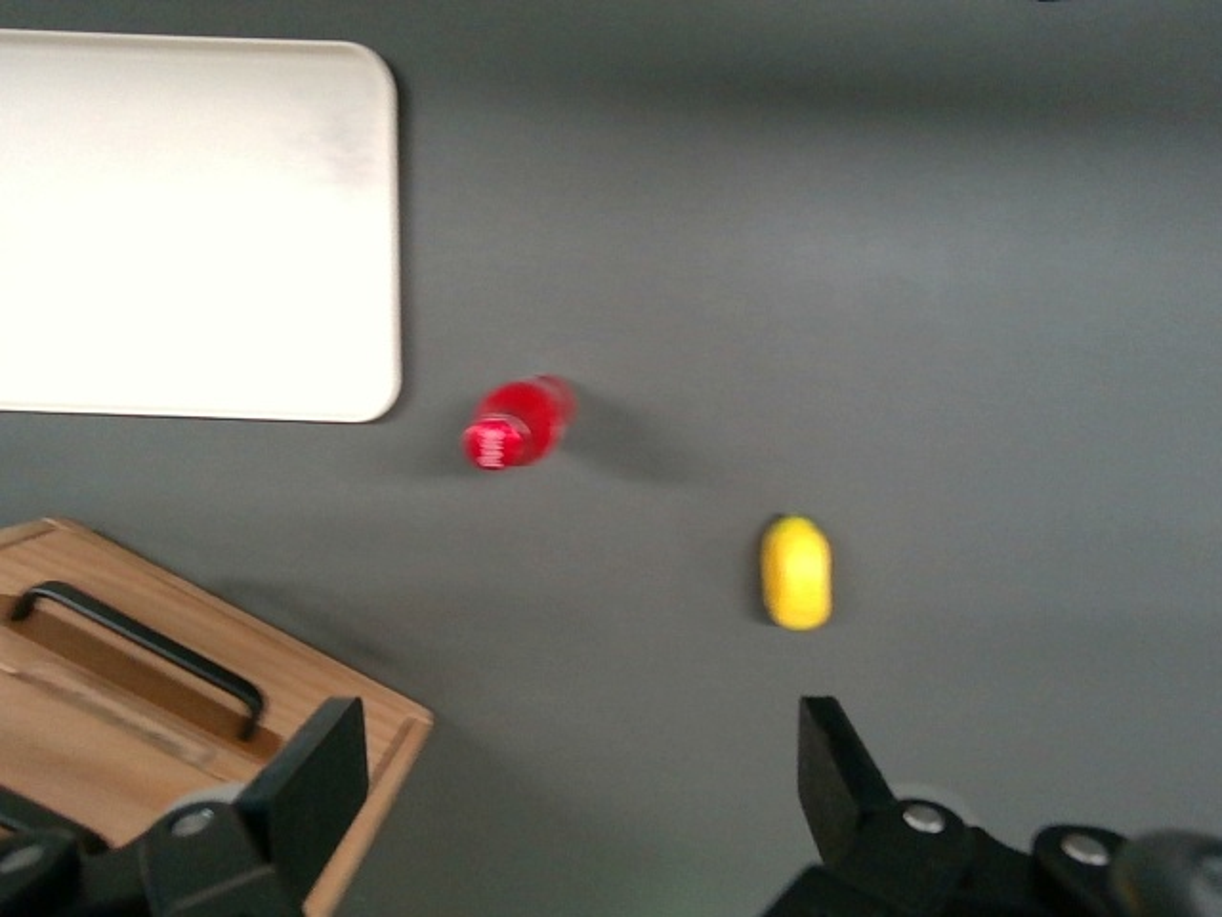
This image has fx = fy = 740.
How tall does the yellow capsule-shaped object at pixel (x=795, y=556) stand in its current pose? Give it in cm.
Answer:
5.2
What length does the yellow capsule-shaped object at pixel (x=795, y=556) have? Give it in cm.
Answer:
8.3
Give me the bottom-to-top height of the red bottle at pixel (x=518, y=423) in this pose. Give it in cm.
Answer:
18.3
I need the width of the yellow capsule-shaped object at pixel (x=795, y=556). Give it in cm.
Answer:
4.9
